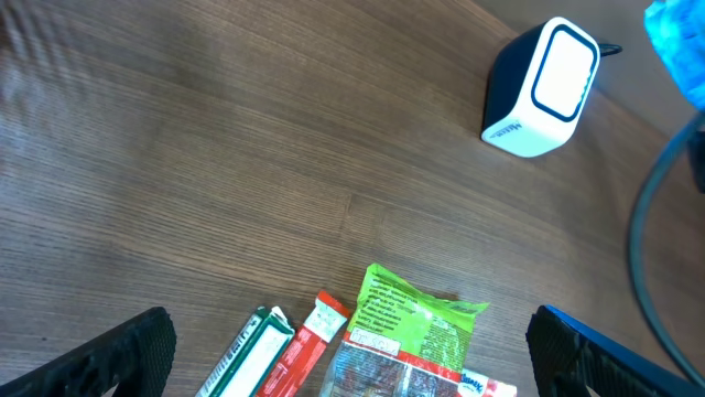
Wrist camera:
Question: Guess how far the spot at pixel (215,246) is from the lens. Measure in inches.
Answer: about 10.8in

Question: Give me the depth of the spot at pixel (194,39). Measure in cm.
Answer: about 28.6cm

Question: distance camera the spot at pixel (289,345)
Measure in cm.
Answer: about 28.0cm

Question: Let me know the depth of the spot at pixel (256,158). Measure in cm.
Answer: about 29.6cm

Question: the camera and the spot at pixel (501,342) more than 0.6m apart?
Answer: no

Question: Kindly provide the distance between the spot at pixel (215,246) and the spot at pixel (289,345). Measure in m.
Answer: about 0.096m

